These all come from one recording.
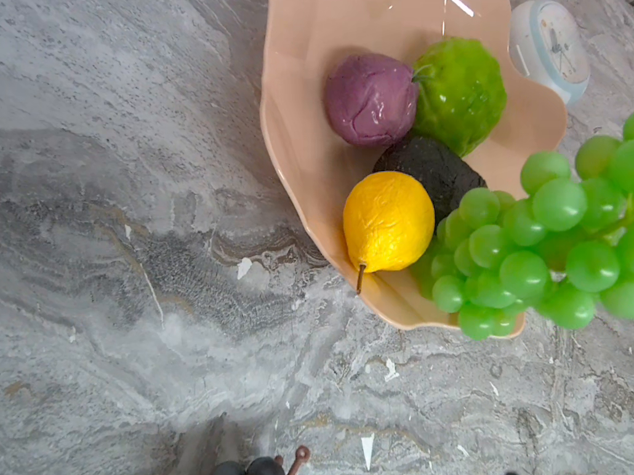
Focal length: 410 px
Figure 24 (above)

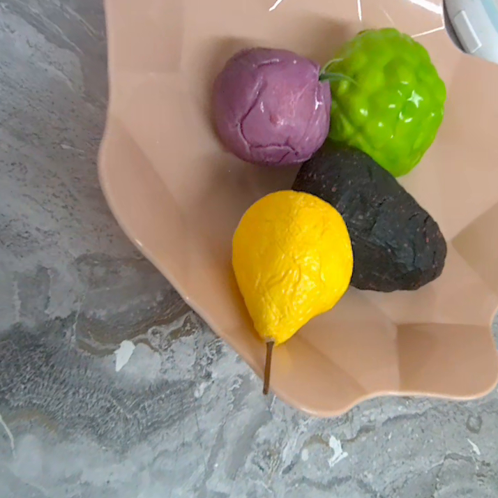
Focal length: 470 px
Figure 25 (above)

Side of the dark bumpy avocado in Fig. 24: right.
